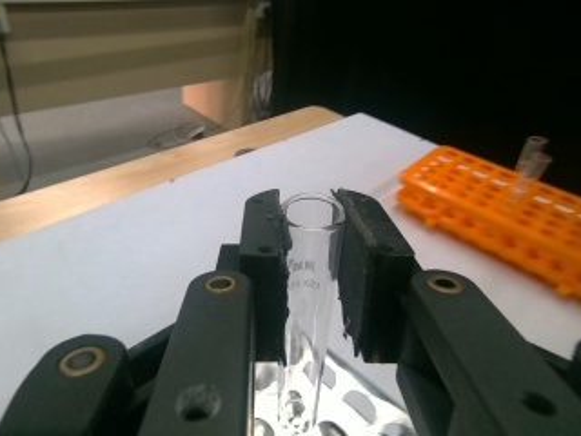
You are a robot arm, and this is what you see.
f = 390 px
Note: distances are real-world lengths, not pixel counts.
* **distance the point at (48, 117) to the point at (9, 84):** 0.82m.
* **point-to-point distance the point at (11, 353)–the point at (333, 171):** 0.40m.
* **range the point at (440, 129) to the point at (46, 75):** 1.33m.
